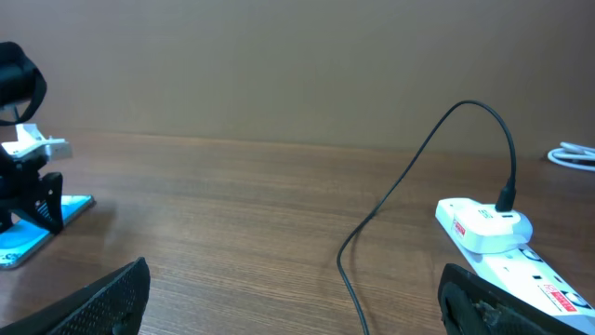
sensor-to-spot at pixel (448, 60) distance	20.0 in
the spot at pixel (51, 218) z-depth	15.2 in
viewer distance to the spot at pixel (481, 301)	2.9 in
